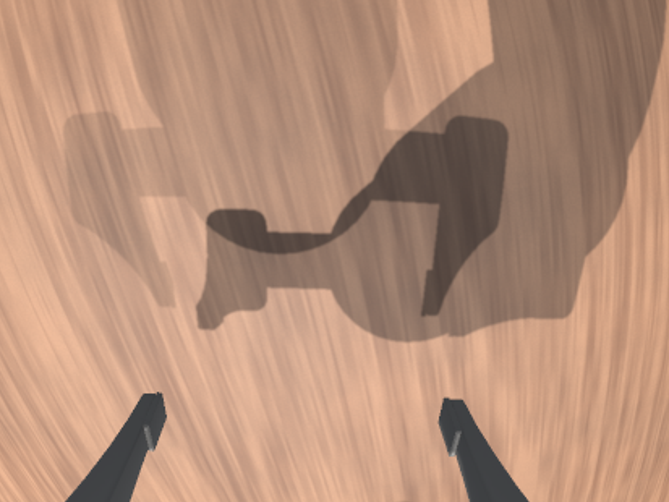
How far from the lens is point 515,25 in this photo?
0.140 meters

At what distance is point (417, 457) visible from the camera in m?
0.195

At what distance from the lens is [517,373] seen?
18.2cm

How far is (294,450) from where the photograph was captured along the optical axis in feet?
0.629

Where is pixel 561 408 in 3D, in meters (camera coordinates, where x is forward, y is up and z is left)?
(0.190, -0.068, -0.104)

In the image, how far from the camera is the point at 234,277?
0.543 ft

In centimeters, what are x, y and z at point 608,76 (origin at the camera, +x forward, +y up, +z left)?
(14.5, 6.5, -9.9)

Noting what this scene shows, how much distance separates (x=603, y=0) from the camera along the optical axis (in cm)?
13.6

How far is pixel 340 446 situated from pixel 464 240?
0.331 ft

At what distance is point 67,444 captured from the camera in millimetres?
190

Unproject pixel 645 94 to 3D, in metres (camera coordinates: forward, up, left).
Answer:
(0.147, 0.061, -0.117)

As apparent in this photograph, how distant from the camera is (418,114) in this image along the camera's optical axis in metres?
0.149

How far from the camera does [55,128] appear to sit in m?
0.145
